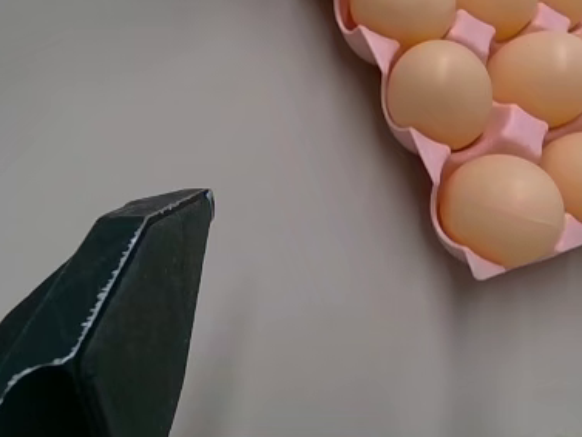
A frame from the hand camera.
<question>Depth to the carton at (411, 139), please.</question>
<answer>~21.7 cm</answer>
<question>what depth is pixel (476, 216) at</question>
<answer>~19.5 cm</answer>
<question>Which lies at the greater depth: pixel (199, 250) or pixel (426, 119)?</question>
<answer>Pixel (426, 119)</answer>
